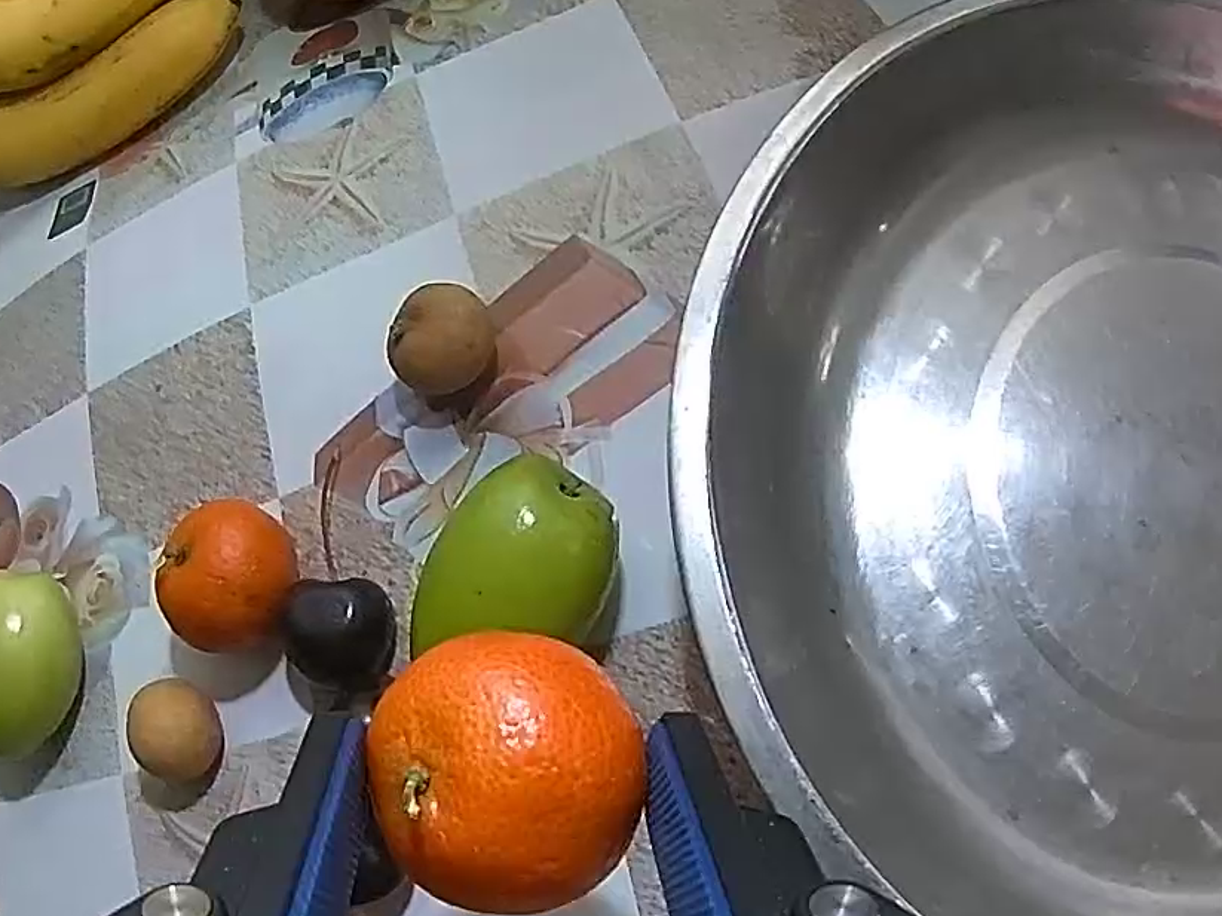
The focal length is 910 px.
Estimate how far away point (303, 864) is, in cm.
8.8
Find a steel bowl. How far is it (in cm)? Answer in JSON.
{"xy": [1148, 478], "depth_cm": 16.1}
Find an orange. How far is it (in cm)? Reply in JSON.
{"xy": [504, 746], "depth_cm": 11.0}
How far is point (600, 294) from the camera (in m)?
0.221
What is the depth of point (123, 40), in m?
0.290
